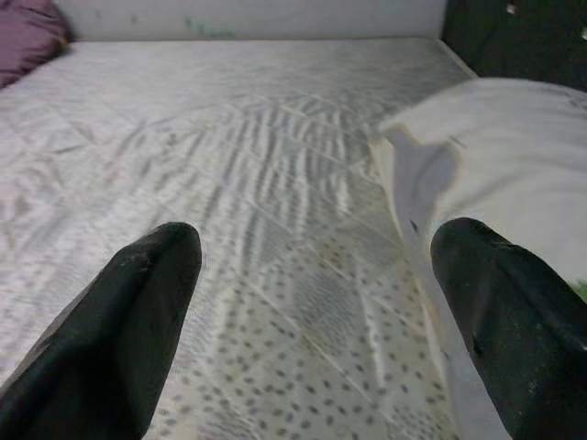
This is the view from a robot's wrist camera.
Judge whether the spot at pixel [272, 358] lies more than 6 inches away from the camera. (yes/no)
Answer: Yes
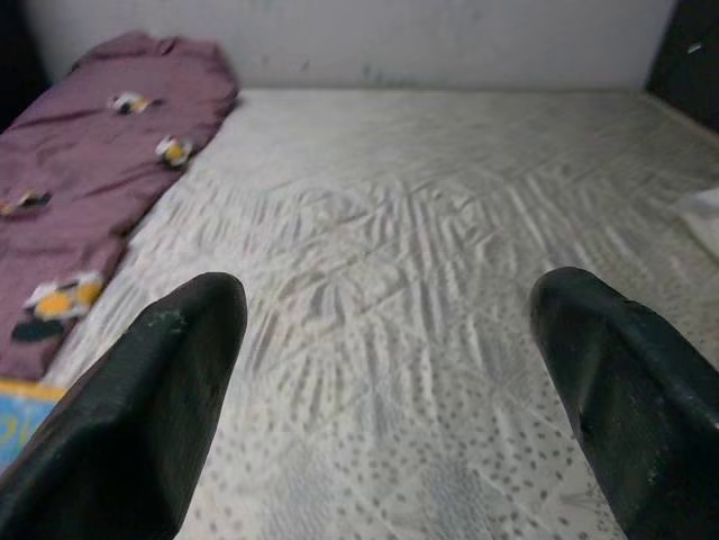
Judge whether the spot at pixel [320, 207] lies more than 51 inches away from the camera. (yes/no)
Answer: No
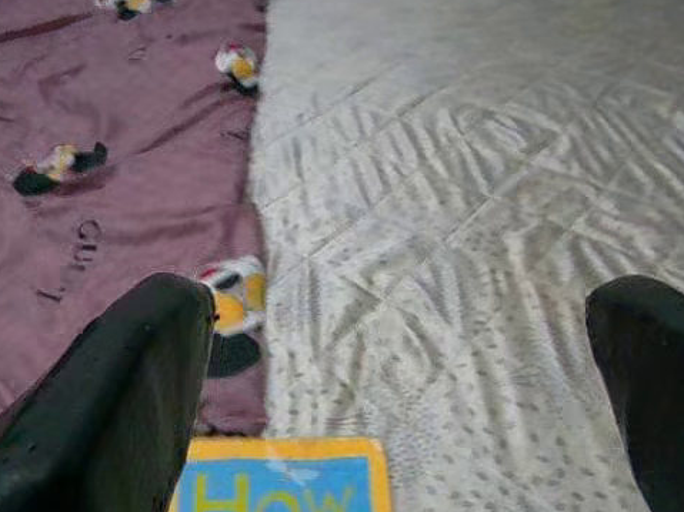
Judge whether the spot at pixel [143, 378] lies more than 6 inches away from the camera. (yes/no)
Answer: No
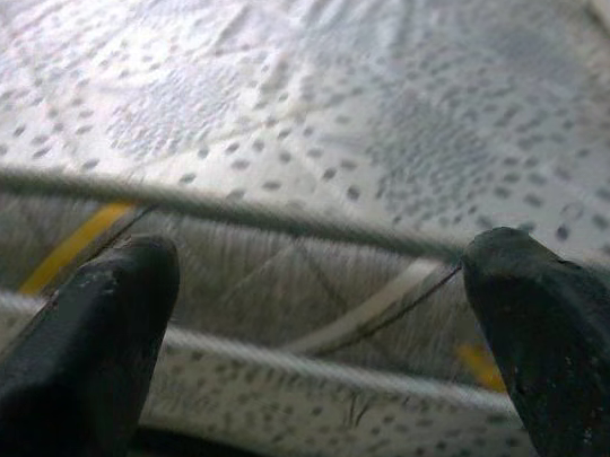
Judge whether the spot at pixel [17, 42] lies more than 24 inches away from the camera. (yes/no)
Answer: No
